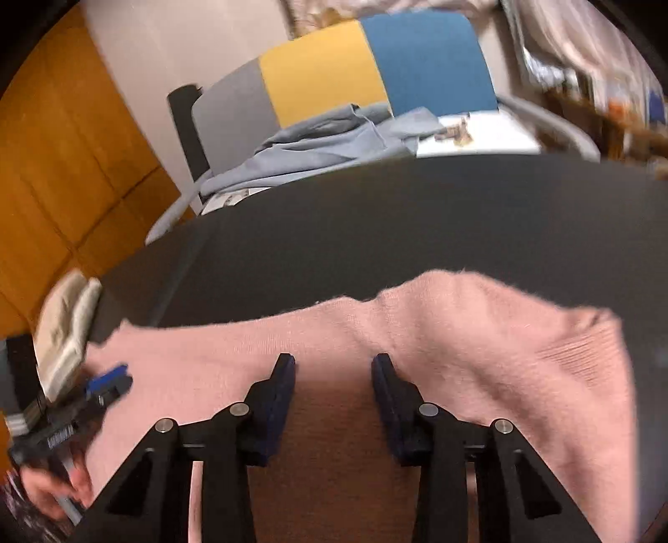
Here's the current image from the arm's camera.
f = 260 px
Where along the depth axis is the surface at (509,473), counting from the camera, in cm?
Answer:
4.0 cm
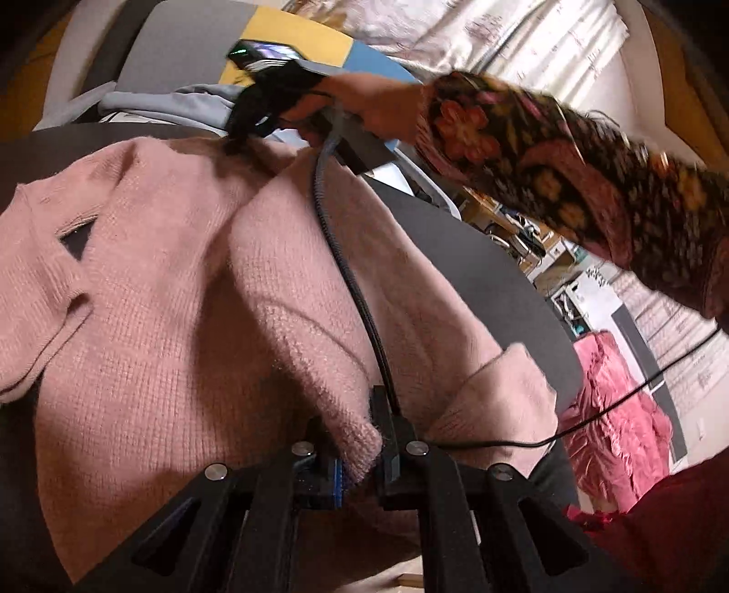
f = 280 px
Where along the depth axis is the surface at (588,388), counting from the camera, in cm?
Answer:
78.2 cm
